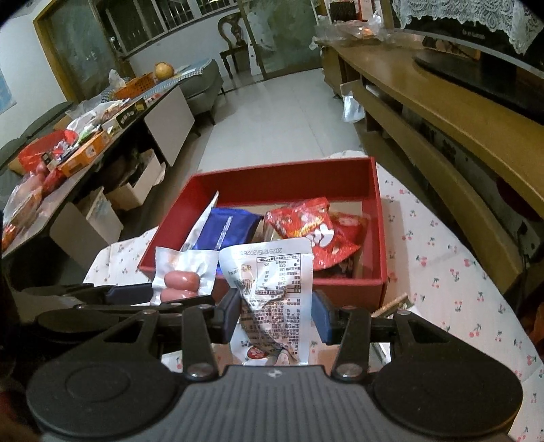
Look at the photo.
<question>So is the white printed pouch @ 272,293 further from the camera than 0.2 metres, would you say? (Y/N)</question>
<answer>N</answer>
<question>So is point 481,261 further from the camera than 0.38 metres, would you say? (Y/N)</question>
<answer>N</answer>
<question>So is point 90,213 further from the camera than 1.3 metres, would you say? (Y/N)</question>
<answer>N</answer>
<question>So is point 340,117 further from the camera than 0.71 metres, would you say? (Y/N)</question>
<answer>Y</answer>
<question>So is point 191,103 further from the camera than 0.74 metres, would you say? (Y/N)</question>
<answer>Y</answer>
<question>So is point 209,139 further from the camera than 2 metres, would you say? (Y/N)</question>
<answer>N</answer>
